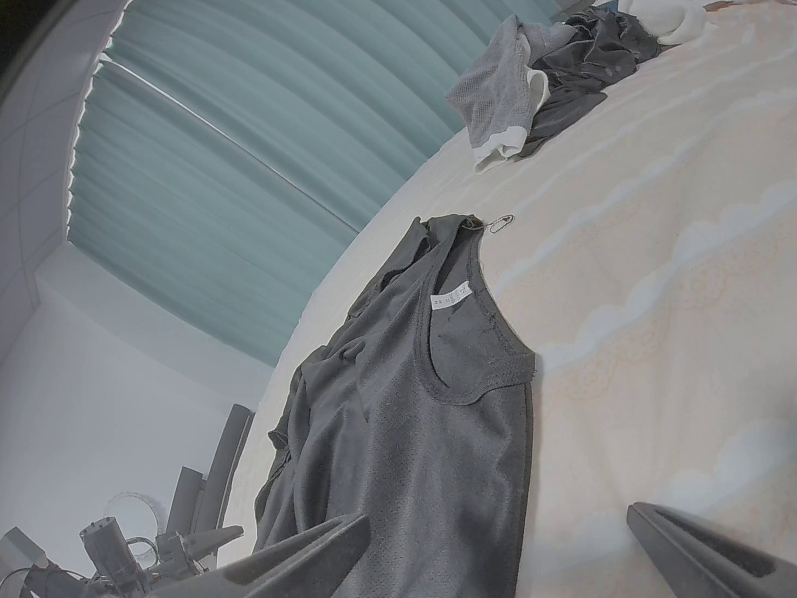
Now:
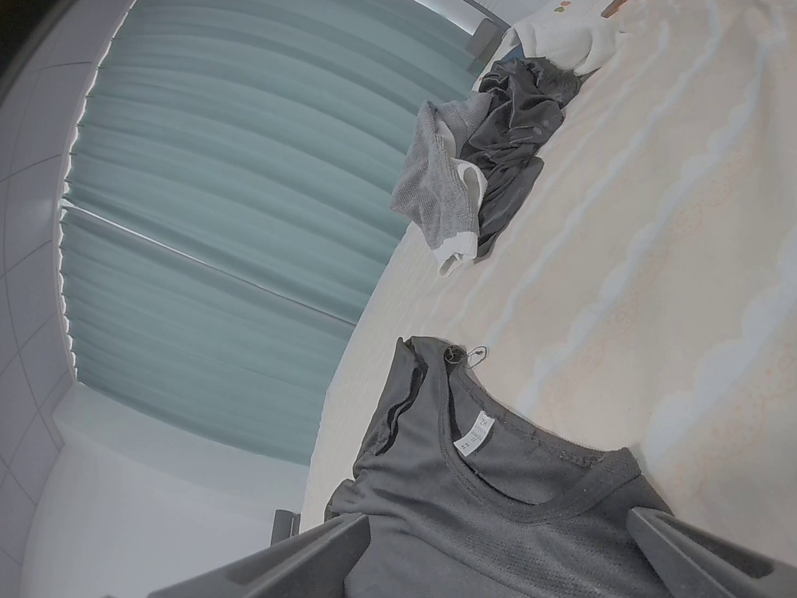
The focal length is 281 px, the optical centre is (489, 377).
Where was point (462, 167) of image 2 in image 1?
[532, 73]
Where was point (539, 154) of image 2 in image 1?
[604, 90]
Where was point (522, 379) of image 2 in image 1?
[547, 231]
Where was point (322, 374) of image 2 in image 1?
[313, 277]
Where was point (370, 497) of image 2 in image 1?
[342, 357]
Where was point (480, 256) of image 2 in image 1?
[524, 154]
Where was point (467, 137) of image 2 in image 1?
[542, 54]
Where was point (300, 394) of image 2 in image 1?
[285, 292]
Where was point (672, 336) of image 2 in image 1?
[702, 196]
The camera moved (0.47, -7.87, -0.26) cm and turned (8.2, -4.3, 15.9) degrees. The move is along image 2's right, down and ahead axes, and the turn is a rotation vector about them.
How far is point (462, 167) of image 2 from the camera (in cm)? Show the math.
Same point in image 1: (532, 73)
Lens distortion: too large to triangulate
Depth by eye ≈ 25.5 cm
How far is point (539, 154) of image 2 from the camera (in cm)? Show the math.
Same point in image 1: (604, 90)
Lens distortion: too large to triangulate
Depth by eye ≈ 28.9 cm
